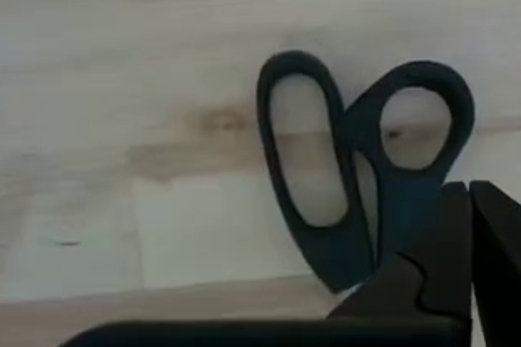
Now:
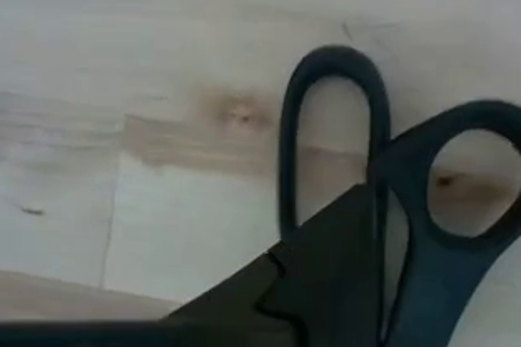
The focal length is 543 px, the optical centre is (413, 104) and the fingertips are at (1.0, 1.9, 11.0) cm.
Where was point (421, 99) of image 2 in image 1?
[360, 75]
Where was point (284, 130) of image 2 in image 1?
[262, 127]
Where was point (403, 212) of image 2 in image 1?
[367, 163]
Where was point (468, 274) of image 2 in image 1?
[428, 194]
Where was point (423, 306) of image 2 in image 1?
[400, 222]
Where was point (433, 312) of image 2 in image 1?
[408, 224]
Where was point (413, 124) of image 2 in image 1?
[358, 95]
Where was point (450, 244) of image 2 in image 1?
[409, 176]
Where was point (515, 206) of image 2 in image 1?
[449, 136]
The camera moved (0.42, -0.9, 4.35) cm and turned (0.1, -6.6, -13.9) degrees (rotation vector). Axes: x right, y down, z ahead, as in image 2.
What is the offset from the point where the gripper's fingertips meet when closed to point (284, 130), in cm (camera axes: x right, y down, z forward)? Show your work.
Match in image 1: (262, 127)
Lens distortion: small
Corrected for the turn = (262, 127) rotated by (-0.1, 6.6, 13.9) degrees = (326, 99)
Shift in x = 326 - 284 = 42 px
Pixels from centre = 326 - 413 = -87 px
Depth = (focal length × move right - pixels from centre × move ahead) / shift = (543 × 0.42 - (-87) × 4.35) / 42 = (228.06 - (-378.45)) / 42 = 606.51 / 42 = 14.4 cm
Right of the camera = (x - centre x) × depth / focal length = (284 - 413) × 14.4 / 543 = -3.4 cm
Down from the camera = (y - centre y) × depth / focal length = (130 - 104) × 14.4 / 543 = 0.7 cm
Offset = (right, down, depth) - fingertips = (-3.4, 0.7, 14.4) - (1.0, 1.9, 11.0) = (-4.4, -1.2, 3.4) cm
Would the fingertips close on that exact spot? no
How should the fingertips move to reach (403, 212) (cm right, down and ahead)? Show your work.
Match in image 1: (367, 163)
Lens distortion: small
Corrected for the turn = (367, 163) rotated by (-0.1, 6.6, 13.9) degrees = (416, 158)
Shift in y = 158 - 212 = -54 px
Pixels from centre = 158 - 104 = 54 px
Depth = (focal length × move down - pixels from centre × move ahead) / shift = (543 × (-0.9) - 54 × 4.35) / (-54) = (-488.7 - 234.9) / (-54) = -723.6 / (-54) = 13.4 cm
Right of the camera = (x - centre x) × depth / focal length = (403 - 413) × 13.4 / 543 = -0.2 cm
Down from the camera = (y - centre y) × depth / focal length = (212 - 104) × 13.4 / 543 = 2.7 cm
Offset = (right, down, depth) - fingertips = (-0.2, 2.7, 13.4) - (1.0, 1.9, 11.0) = (-1.2, 0.8, 2.4) cm
Would the fingertips close on that exact spot? no
